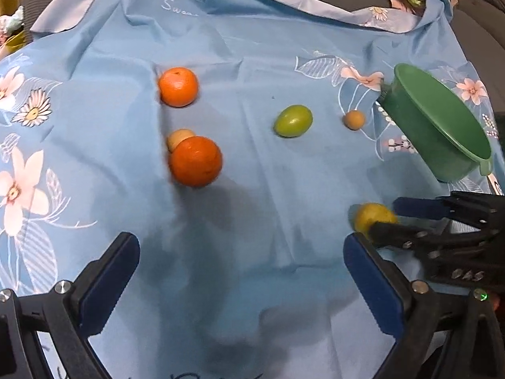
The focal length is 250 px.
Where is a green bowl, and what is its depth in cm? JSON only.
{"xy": [429, 104], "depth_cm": 34.5}
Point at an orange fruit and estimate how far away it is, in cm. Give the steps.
Location: (195, 160)
Opposite edges: (178, 144), (214, 180)
Size in the image = sqrt((214 - 178)**2 + (180 - 144)**2) = 51 px
True size ~ 4.0 cm
Depth = focal length * true size / size in the image = 250 * 4.0 / 51 = 19.6 cm
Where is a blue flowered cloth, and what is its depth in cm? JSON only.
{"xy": [242, 317], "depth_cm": 12.5}
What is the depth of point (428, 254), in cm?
11.6
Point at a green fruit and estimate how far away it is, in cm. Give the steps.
Location: (293, 120)
Opposite edges: (282, 111), (304, 133)
Size in the image = sqrt((304 - 282)**2 + (133 - 111)**2) = 31 px
True size ~ 3.3 cm
Depth = focal length * true size / size in the image = 250 * 3.3 / 31 = 26.6 cm
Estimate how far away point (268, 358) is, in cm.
11.2
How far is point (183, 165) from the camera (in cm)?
18.1
